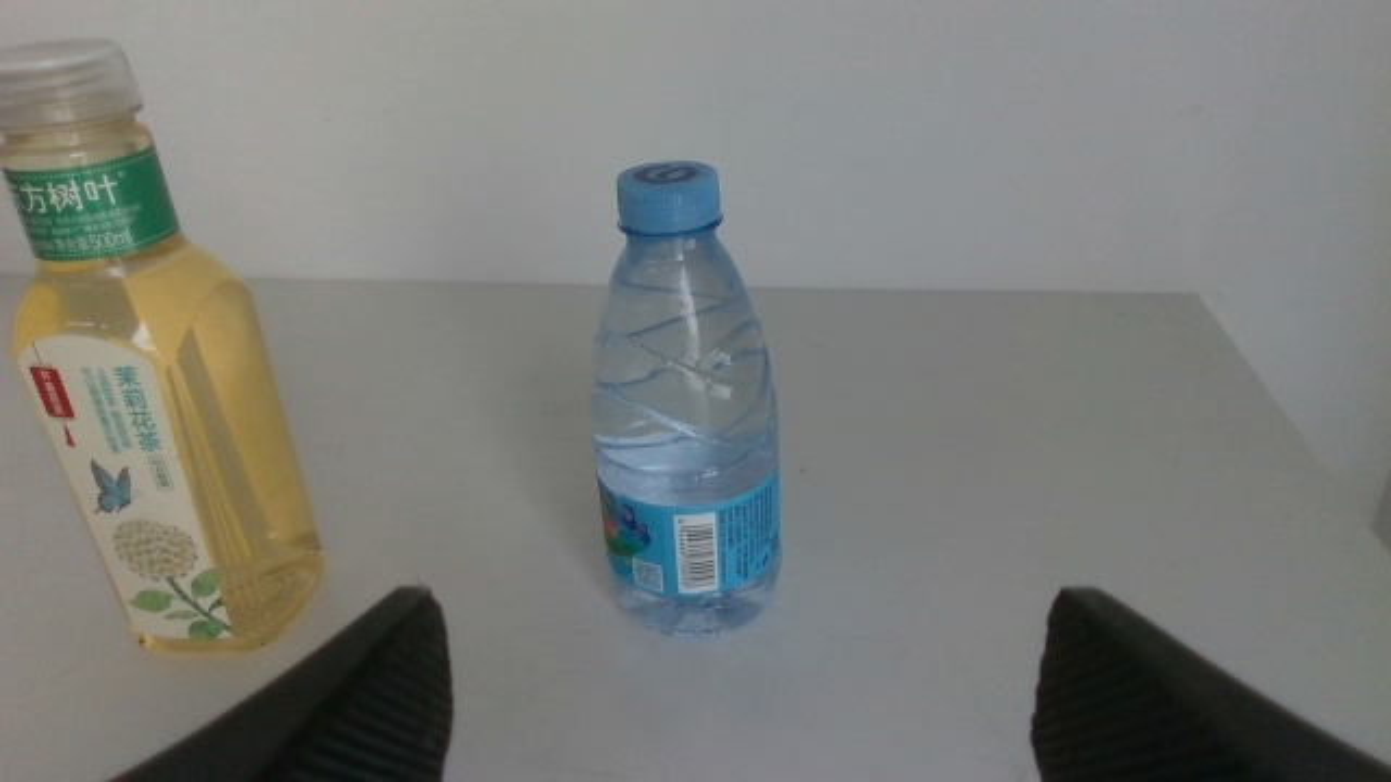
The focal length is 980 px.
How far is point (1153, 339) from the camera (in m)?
0.570
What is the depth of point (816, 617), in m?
0.364
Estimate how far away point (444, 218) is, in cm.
64.4
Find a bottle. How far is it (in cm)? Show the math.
Position in the image: (683, 400)
Opposite edges: (667, 164), (699, 632)
Size in the image = √((699 - 667)² + (632 - 164)²) = 469 px
Actual size ≈ 16.3 cm
Depth = focal length × actual size / size in the image = 980 × 16.3 / 469 = 34.1 cm
